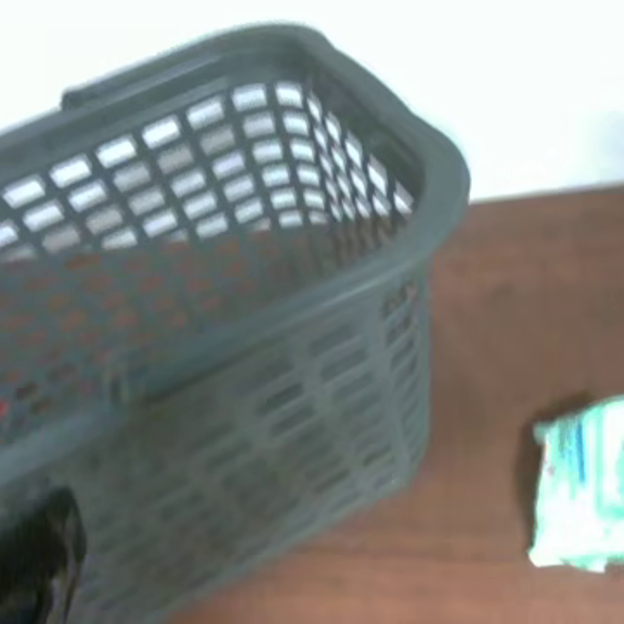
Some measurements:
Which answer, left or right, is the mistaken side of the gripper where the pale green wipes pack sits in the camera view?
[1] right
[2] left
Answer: 2
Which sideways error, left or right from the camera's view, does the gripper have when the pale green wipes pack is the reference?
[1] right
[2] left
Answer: 2
